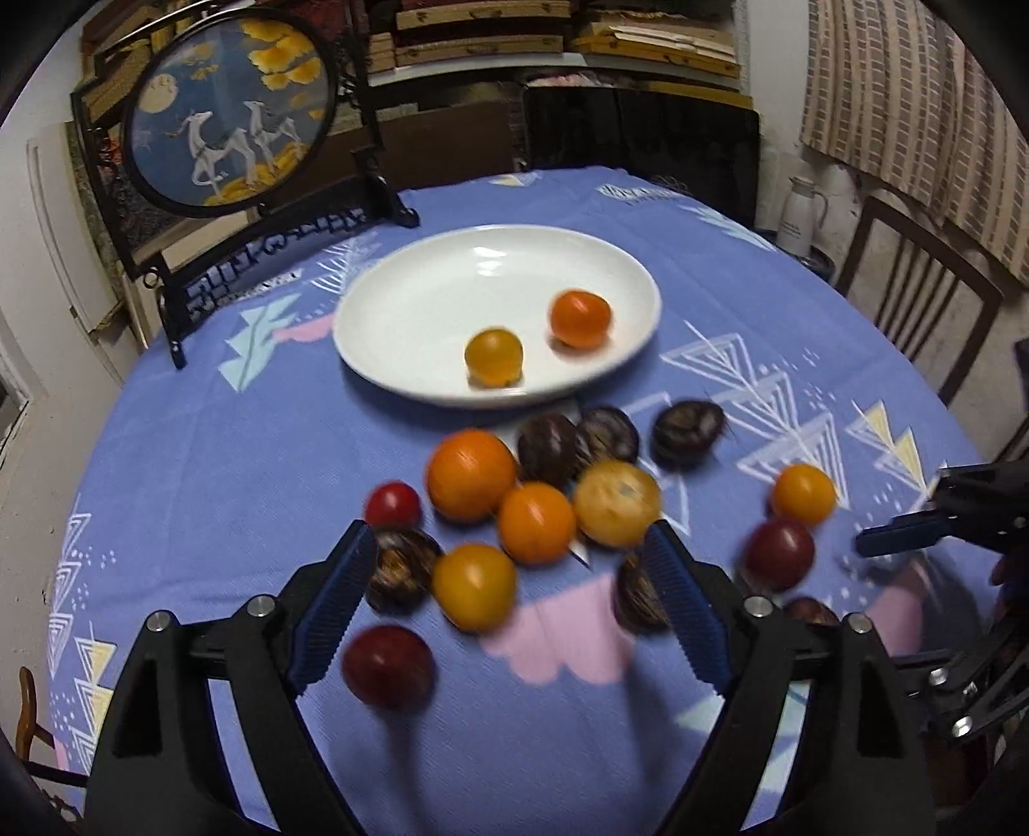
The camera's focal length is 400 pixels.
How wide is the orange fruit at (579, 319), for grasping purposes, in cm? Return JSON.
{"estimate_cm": 4.2}
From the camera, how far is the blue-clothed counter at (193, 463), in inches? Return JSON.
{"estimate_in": 9.5}
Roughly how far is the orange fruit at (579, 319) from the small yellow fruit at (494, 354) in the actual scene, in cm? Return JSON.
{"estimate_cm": 6.3}
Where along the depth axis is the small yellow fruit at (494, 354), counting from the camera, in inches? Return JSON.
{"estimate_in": 9.2}
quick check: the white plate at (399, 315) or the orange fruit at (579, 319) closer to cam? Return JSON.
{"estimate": "orange fruit"}
